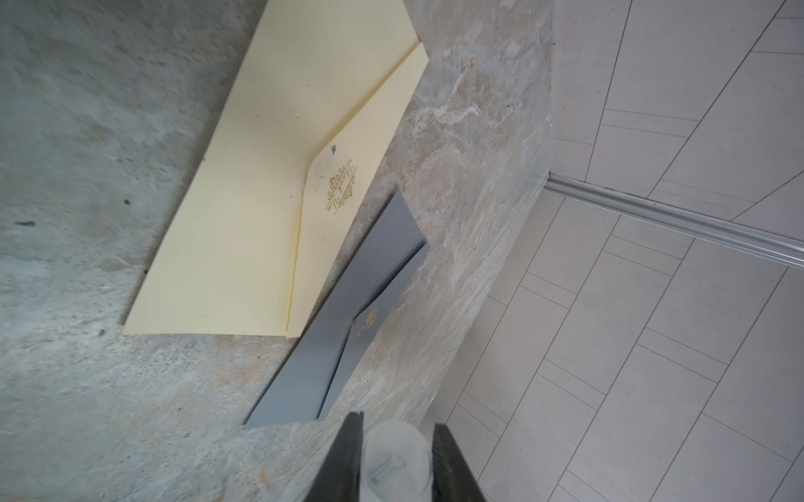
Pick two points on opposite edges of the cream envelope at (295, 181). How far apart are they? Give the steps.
True span ≈ 10.2 cm
Edge pixels: (209, 143), (357, 208)
Apparent span = sqrt((357 - 209)^2 + (208 - 143)^2) = 162 px
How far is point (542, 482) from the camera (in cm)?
62.9
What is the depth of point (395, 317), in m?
0.351
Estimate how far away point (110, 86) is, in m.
0.099
